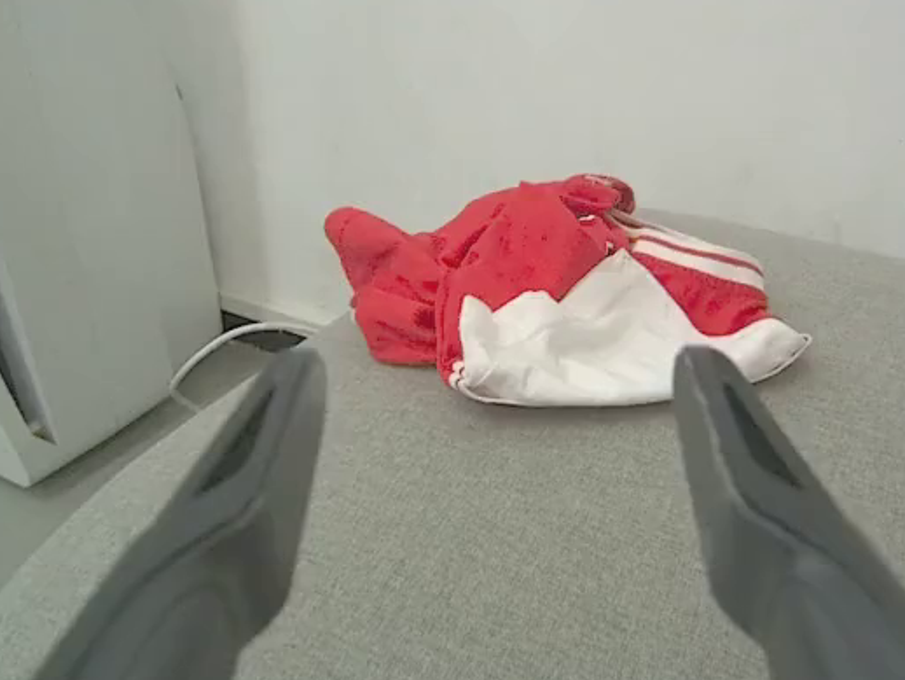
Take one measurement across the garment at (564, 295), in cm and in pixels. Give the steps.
True size ≈ 21.2 cm
Edges: (358, 324), (758, 268)
Size in pixels = √((758 − 358)² + (324 − 268)²) = 404 px
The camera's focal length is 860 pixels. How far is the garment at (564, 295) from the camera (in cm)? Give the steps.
Distance from the camera = focal length × true size ÷ size in pixels = 860 × 21.2 ÷ 404 = 45.1 cm
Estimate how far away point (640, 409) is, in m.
0.387
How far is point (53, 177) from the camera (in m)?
0.840
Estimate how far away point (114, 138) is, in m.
0.911
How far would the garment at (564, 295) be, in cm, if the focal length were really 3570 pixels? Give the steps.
Distance from the camera = focal length × true size ÷ size in pixels = 3570 × 21.2 ÷ 404 = 187.3 cm
